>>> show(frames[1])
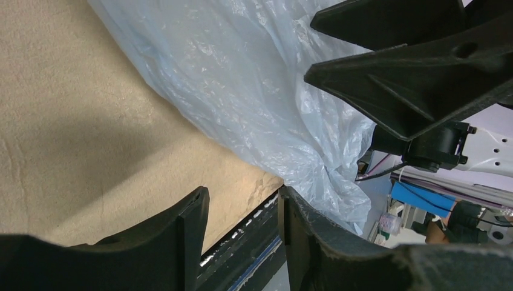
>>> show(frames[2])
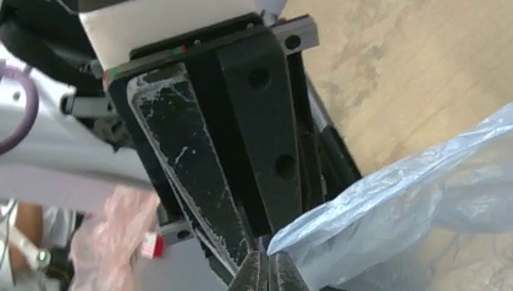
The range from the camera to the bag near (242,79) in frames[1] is 8 inches.
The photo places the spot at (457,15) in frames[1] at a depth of 6 inches.
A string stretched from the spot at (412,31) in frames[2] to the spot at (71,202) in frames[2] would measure 29 inches.
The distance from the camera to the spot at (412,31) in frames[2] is 18 inches.
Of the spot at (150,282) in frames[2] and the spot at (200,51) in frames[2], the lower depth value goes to the spot at (200,51) in frames[2].
